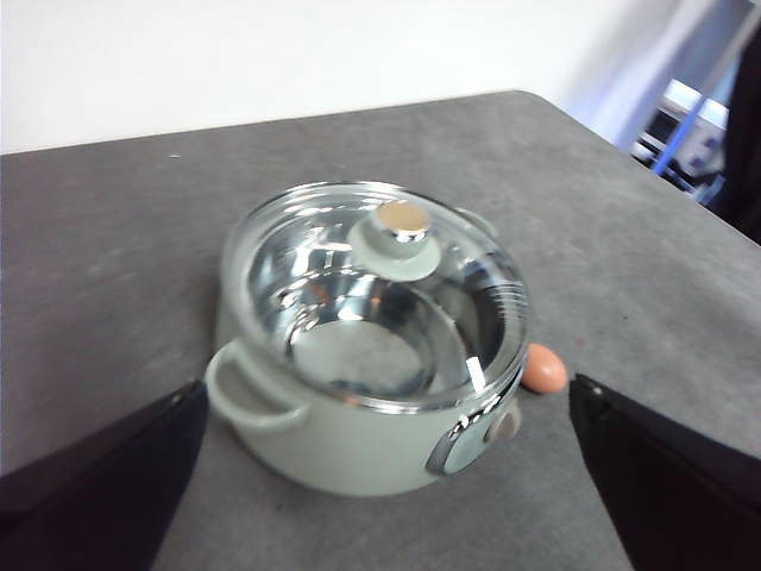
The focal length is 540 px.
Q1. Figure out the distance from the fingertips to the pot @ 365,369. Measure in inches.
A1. It's 14.1 in.

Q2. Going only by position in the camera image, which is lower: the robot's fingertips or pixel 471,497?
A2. Pixel 471,497 is lower in the camera image.

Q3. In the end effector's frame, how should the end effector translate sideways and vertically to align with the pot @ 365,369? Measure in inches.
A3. The alignment correction needed for the pot @ 365,369 in the tool frame is 0.8 in to the left and 6.7 in down.

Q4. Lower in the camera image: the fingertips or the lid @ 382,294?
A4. The fingertips are lower in the camera image.

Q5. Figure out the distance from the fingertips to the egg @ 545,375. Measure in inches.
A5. It's 16.8 in.

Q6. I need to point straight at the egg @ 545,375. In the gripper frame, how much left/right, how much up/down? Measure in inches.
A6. Go 6.0 in to the right and 7.6 in down.

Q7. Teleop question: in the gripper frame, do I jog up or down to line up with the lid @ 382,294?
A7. Move the gripper down.

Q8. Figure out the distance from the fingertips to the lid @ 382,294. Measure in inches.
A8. It's 15.5 in.

